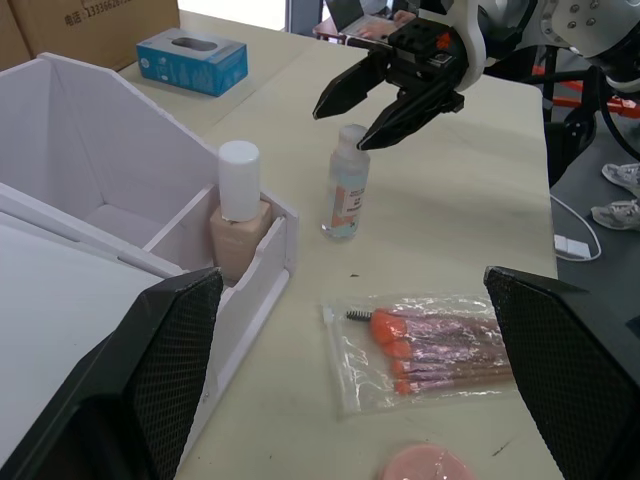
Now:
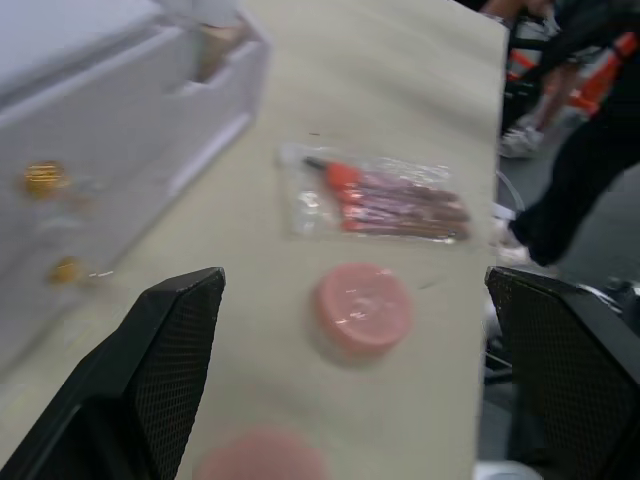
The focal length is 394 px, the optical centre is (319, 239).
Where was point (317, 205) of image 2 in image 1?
[366, 367]
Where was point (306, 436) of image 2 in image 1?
out of view
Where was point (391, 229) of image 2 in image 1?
[450, 384]
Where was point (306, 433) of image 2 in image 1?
out of view
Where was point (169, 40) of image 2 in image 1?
hidden
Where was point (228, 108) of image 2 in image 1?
[264, 287]
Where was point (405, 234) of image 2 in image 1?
[466, 388]
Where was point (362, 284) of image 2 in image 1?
[425, 472]
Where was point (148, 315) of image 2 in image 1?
on the gripper
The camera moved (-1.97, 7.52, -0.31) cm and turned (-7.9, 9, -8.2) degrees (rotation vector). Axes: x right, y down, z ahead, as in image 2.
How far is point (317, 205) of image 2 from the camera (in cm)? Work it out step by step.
Same point in image 1: (366, 367)
Lens distortion: small
With the camera's turn undone = (366, 367) rotated by (7.9, -9, 8.2) degrees = (289, 310)
Disparity in y = 310 - 205 = 105 px
Pixels from centre = 310 - 239 = 71 px
Depth = (focal length * move down - pixels from centre * move ahead) / disparity = (394 * 7.52 - 71 * (-0.31)) / 105 = (2962.88 - (-22.01)) / 105 = 2984.89 / 105 = 28.4 cm
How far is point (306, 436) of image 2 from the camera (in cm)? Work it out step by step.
Same point in image 1: out of view, so can't triangulate
Depth ~ 18.0 cm
